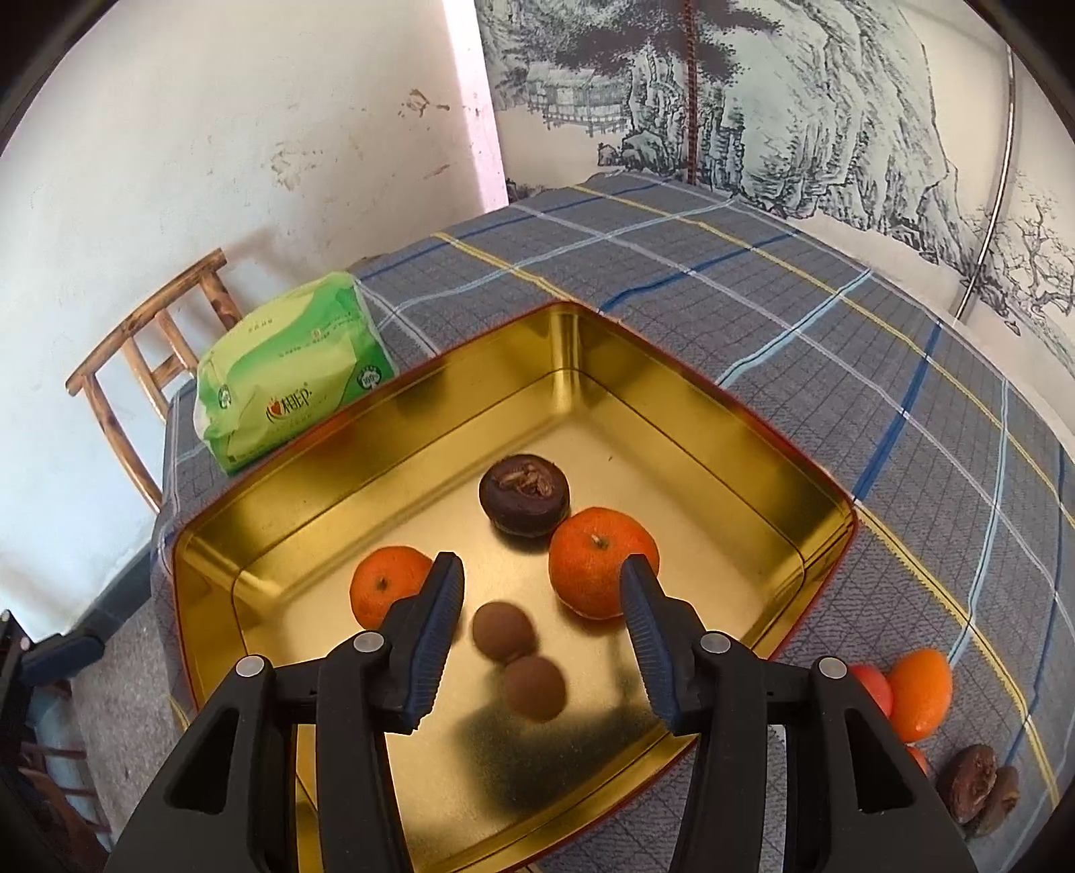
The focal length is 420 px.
What horizontal direction, left or right, takes the glossy gold tin at (752,528) to the dark fruit at (524,495) in this picture?
A) right
B) left
B

Is the dark fruit at (524,495) too wide for fingers limited to a 3in opening?
A) No
B) Yes
A

What 3D move in camera directions (left/right, up/down, forward/back) takes the large orange at (595,540) to the position of the dark fruit at (524,495)?
A) right: 1.0in / up: 0.5in / forward: 1.1in
B) left: 1.0in / up: 0.5in / forward: 1.1in
B

